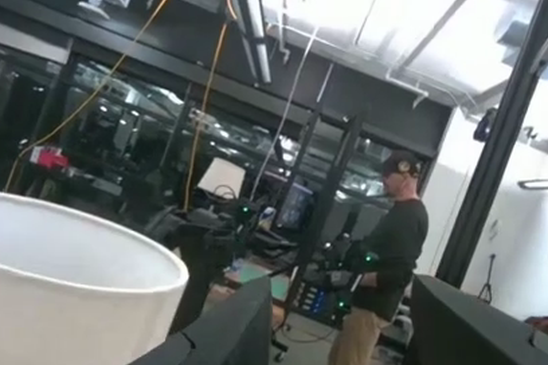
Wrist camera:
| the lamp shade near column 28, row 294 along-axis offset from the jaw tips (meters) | 0.073 |
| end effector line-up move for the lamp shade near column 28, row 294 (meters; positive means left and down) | [0.135, 0.042] |
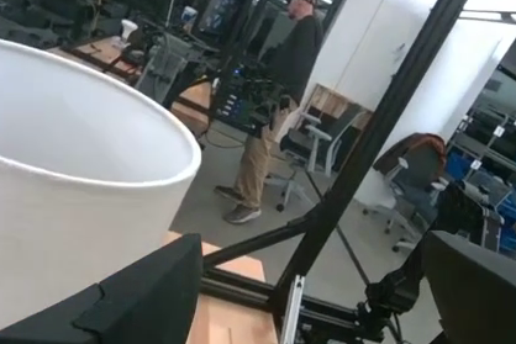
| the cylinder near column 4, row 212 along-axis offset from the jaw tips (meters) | 0.043 |
